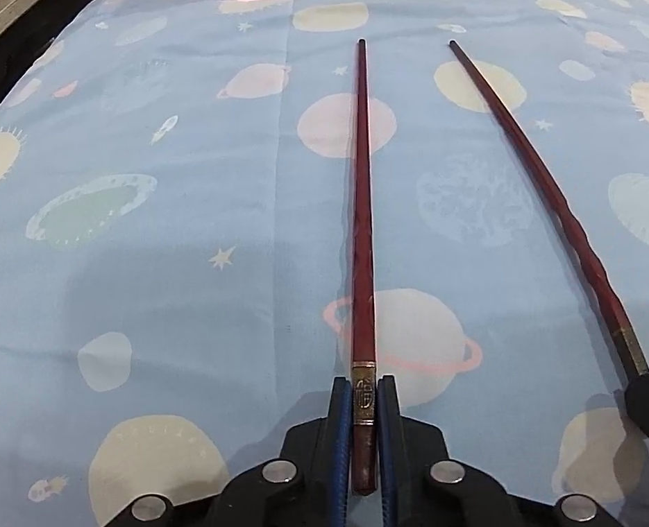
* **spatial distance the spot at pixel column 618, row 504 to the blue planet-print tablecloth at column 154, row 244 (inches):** 8
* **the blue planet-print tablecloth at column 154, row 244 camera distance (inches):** 7
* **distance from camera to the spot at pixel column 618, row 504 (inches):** 4
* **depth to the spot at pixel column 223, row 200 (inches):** 7
